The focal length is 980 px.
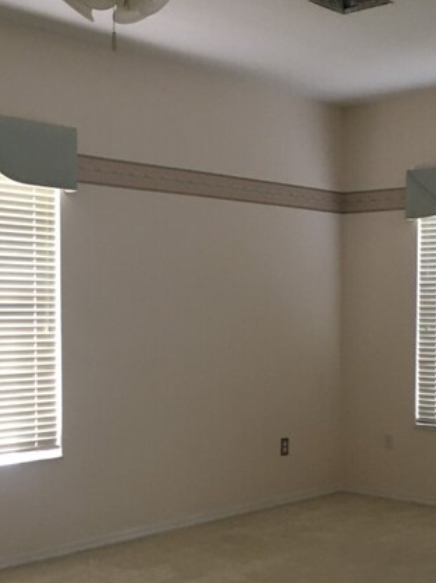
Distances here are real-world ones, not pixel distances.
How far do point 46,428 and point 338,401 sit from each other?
2.55 m

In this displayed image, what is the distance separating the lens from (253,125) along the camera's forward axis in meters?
6.47

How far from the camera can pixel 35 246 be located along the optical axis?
17.3ft

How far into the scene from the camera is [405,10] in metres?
4.80

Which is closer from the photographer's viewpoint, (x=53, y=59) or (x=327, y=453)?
(x=53, y=59)

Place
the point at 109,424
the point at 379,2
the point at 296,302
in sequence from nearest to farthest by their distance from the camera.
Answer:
the point at 379,2
the point at 109,424
the point at 296,302

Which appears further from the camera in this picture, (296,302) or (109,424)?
(296,302)

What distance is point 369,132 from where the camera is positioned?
22.9 feet

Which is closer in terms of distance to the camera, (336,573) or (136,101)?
(336,573)

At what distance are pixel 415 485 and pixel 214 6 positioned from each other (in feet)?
11.7

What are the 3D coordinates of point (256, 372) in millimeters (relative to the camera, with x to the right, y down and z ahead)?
(255, 538, 6465)

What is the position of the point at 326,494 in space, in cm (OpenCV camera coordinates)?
(78, 145, 692)

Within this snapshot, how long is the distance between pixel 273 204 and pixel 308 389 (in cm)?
131

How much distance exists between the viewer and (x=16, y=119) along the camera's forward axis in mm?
5056

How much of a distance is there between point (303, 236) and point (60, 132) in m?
2.14

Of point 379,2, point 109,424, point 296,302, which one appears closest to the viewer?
point 379,2

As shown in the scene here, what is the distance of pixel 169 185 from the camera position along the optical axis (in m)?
5.93

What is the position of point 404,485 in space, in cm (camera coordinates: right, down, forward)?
(130, 135, 673)

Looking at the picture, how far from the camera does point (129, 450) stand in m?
5.66

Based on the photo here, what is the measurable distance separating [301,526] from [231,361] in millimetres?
1137

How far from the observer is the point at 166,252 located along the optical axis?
5.90m

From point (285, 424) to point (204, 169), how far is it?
1.82 metres

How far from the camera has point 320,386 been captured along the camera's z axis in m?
6.95
